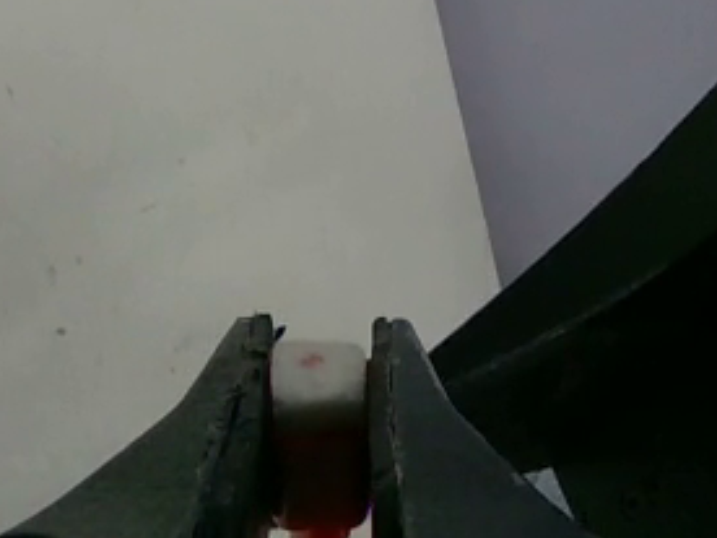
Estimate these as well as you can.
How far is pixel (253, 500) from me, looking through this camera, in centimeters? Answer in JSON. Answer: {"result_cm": 10.6}
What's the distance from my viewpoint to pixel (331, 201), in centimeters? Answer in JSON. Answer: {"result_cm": 56.4}
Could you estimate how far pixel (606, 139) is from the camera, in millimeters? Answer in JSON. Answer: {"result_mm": 783}
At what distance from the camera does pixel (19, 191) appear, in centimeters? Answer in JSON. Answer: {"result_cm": 35.4}
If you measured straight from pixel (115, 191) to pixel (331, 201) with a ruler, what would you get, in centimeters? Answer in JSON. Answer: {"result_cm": 18.4}
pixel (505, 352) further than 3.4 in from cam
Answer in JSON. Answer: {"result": true}
